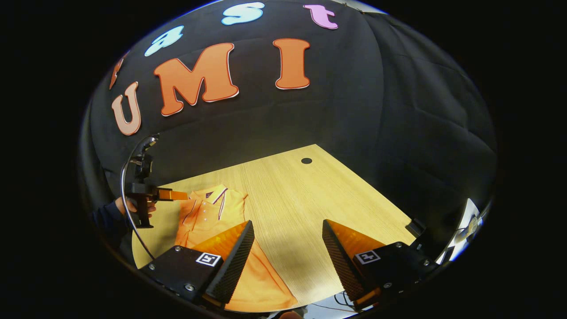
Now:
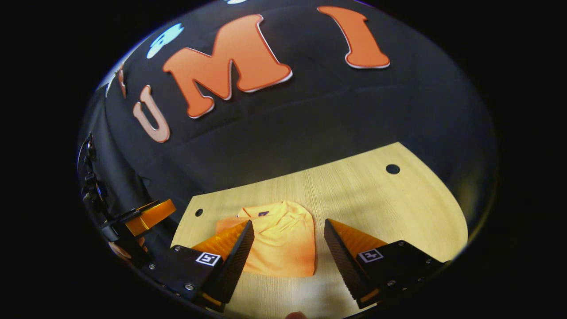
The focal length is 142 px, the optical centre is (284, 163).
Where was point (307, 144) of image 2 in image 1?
[242, 142]
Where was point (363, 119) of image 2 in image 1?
[284, 126]
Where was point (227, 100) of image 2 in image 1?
[192, 105]
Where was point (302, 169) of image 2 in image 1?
[238, 163]
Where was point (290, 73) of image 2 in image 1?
[237, 92]
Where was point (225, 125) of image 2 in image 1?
[187, 124]
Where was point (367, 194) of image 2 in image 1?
[285, 176]
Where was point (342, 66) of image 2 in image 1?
[274, 88]
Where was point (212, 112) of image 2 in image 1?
[179, 113]
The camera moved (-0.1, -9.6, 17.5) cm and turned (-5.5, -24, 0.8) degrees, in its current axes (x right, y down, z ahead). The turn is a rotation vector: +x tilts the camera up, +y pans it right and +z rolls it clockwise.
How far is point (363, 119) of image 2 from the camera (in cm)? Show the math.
Same point in image 1: (284, 126)
Lens distortion: too large to triangulate
Depth by eye ≈ 39.8 cm
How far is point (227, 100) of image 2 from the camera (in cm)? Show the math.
Same point in image 1: (192, 105)
Lens distortion: too large to triangulate
Depth by eye ≈ 34.8 cm
